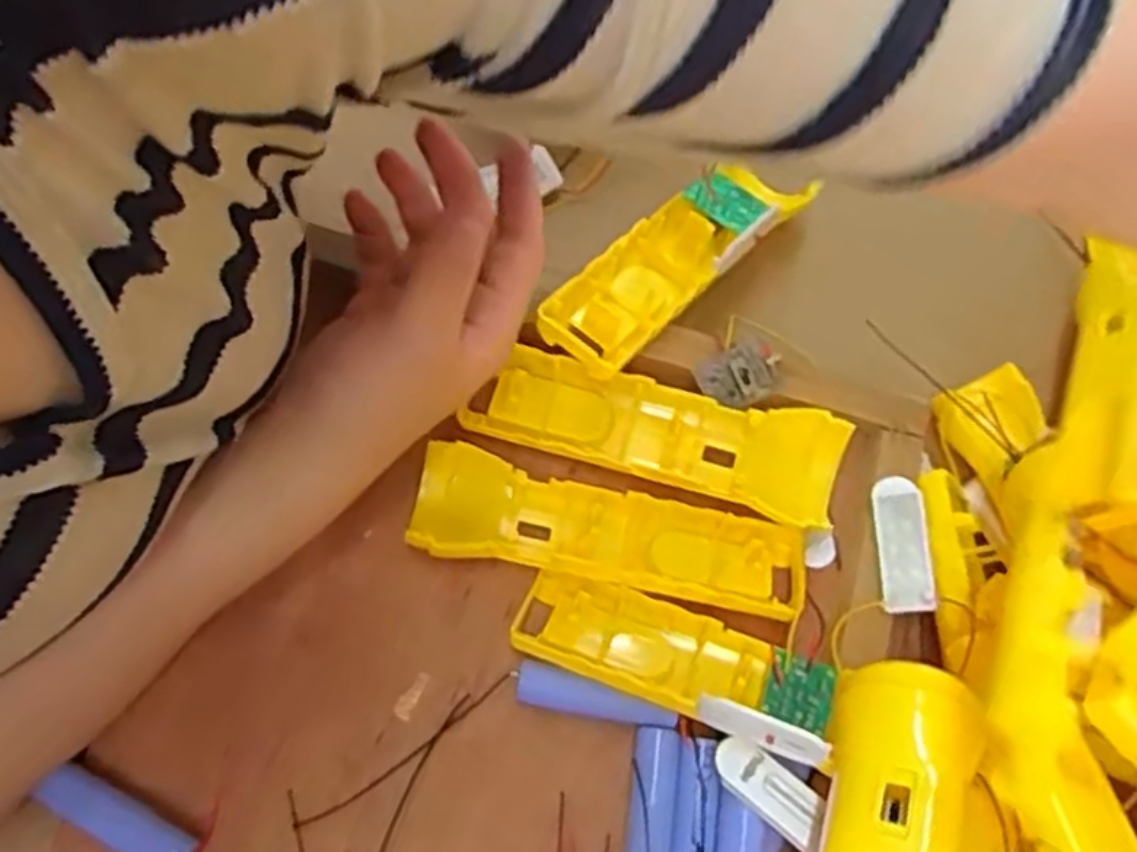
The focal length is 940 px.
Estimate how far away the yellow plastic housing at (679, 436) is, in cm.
40.7
